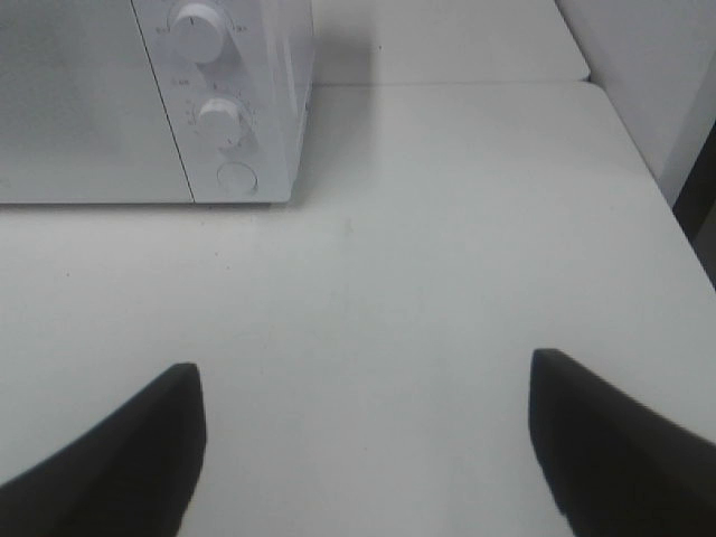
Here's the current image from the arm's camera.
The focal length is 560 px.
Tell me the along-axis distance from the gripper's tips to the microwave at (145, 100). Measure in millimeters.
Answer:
366 mm.
